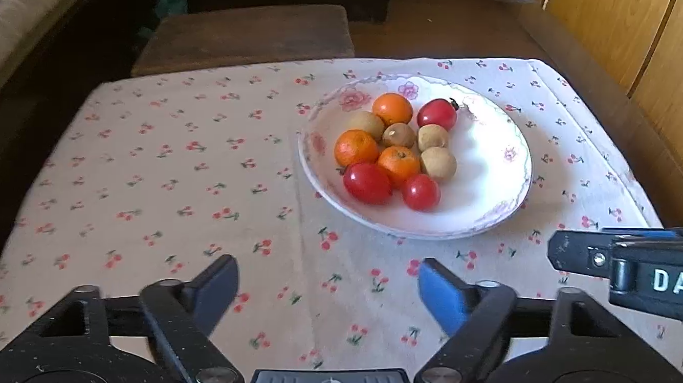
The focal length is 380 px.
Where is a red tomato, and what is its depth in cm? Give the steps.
Pixel: (367, 182)
Endpoints: (344, 183), (390, 183)
Span in pixels = 390 - 344 = 46 px
True span ≈ 3.4 cm
Depth = focal length · true span / span in pixels = 380 · 3.4 / 46 = 28.1 cm
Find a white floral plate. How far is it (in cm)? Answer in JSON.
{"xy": [489, 184], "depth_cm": 29.0}
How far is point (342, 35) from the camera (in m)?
0.47
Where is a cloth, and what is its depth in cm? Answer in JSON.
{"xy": [168, 173], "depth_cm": 30.9}
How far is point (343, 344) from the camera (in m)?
0.22
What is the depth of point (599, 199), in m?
0.28
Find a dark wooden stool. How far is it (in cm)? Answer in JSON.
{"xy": [262, 34], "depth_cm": 46.7}
